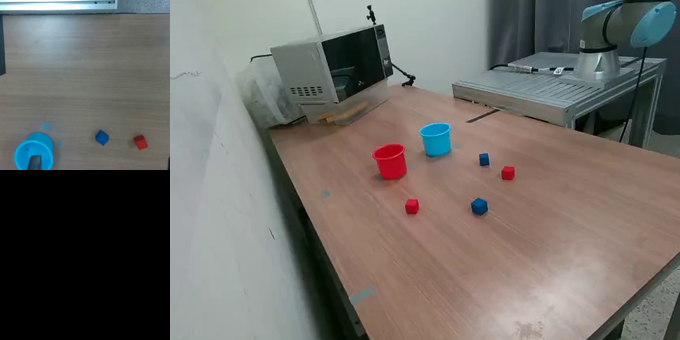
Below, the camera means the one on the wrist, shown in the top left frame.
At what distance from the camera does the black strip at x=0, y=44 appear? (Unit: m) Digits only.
0.576
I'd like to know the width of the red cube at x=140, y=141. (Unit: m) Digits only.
0.027
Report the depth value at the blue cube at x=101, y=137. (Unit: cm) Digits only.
57.0
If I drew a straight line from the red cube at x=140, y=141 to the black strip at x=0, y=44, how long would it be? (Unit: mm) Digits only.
444
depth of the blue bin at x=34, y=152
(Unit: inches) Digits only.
24.5
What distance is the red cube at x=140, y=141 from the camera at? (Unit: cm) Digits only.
56.1
